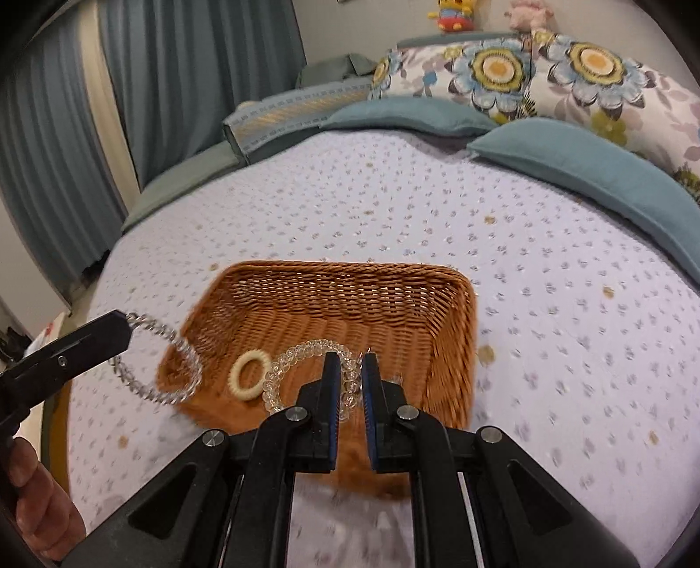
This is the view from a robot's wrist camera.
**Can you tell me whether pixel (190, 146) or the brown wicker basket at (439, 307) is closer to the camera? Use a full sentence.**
Comparing pixel (190, 146) and the brown wicker basket at (439, 307), the smaller distance from the camera belongs to the brown wicker basket at (439, 307).

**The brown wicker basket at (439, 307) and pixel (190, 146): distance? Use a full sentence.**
The direct distance between the brown wicker basket at (439, 307) and pixel (190, 146) works out to 2.28 m.

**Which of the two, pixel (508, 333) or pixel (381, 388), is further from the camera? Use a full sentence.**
Looking at pixel (508, 333) and pixel (381, 388), the one further back is pixel (508, 333).

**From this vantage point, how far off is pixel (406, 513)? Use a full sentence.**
From where the picture was taken, pixel (406, 513) is about 0.15 m away.

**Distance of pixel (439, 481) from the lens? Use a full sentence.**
From where the picture was taken, pixel (439, 481) is about 0.05 m away.

